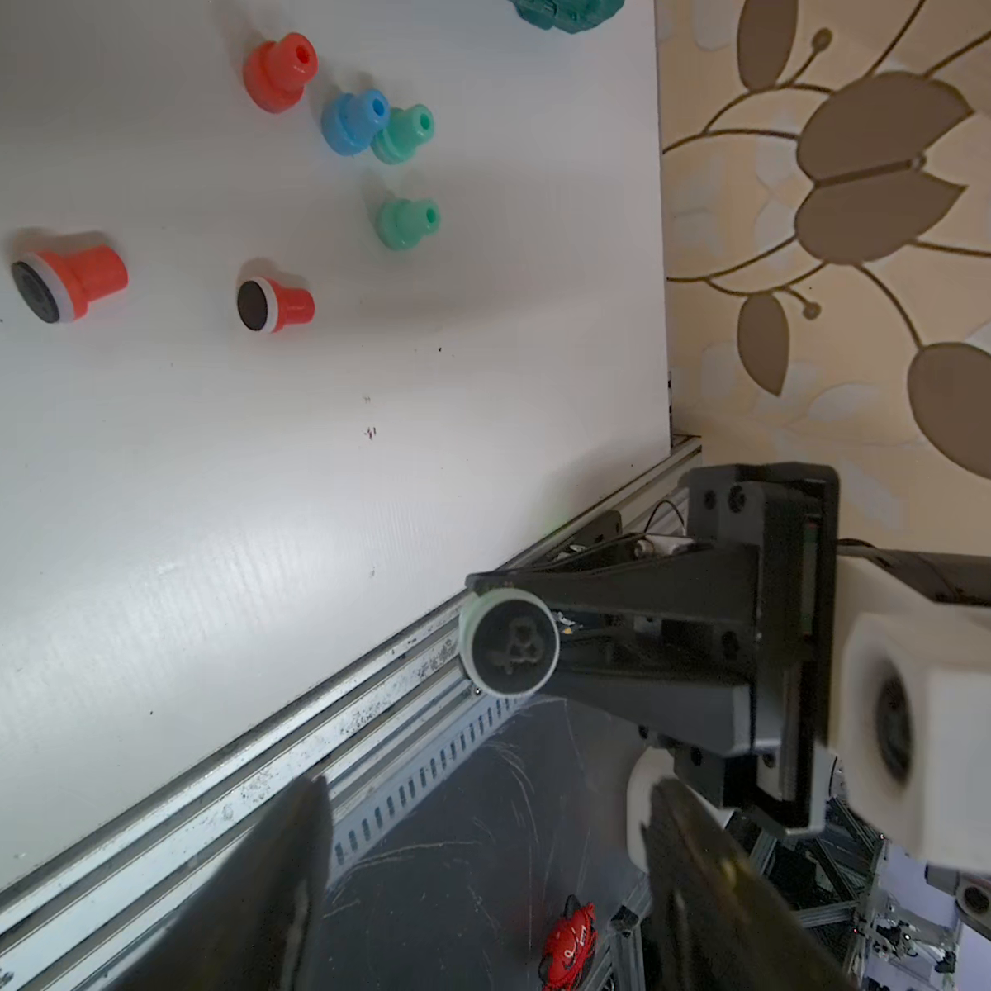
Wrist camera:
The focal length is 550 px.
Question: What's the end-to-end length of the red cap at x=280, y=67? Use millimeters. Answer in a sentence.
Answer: The estimate for the length of the red cap at x=280, y=67 is 40 mm.

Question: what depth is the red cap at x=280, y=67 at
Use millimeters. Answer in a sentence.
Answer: The distance between the camera and the red cap at x=280, y=67 comes out to 266 mm.

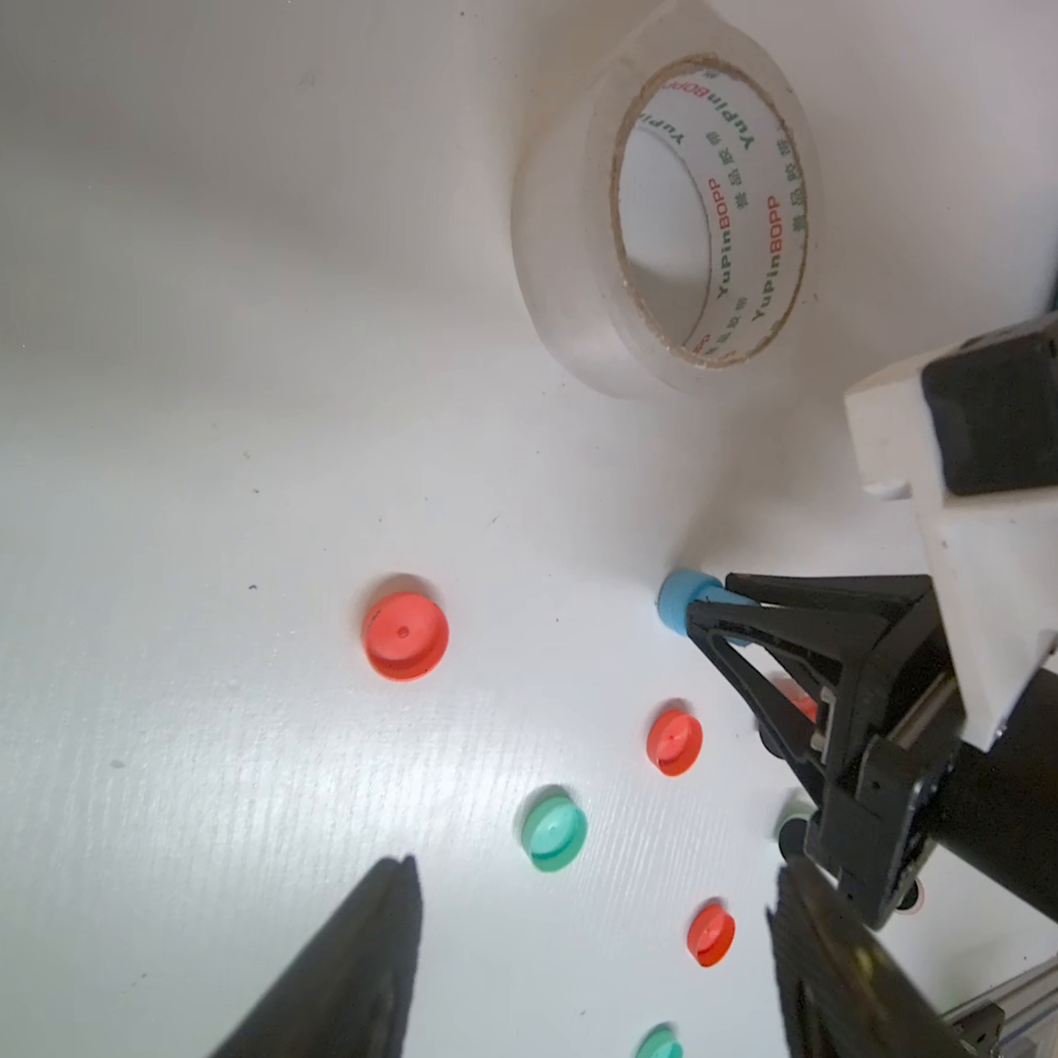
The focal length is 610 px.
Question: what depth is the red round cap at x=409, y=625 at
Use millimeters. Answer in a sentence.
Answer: The distance between the camera and the red round cap at x=409, y=625 comes out to 198 mm.

